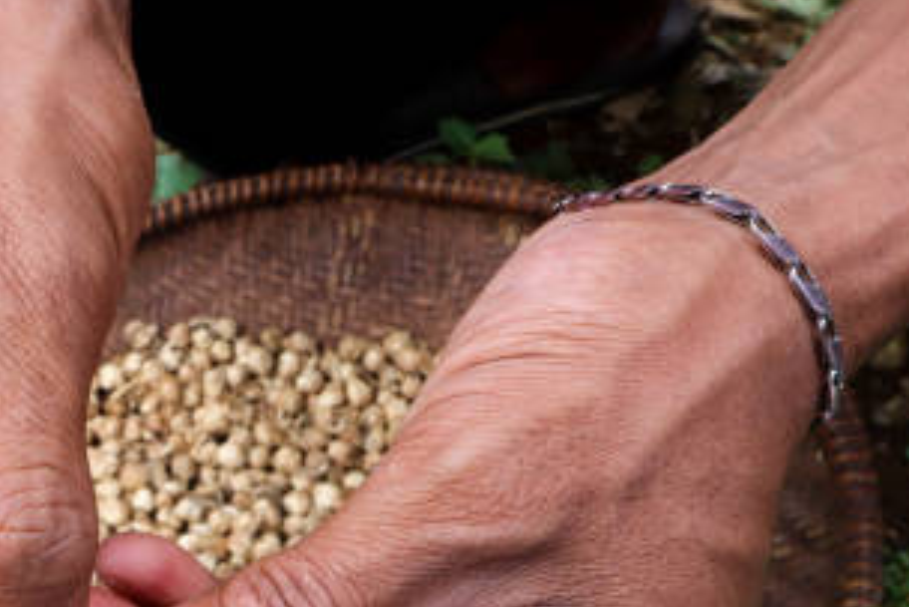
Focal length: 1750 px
Prompt: Tell me how far into the scene the silver chain bracelet sits, measured from the camera. Use cm.
Response: 35.9

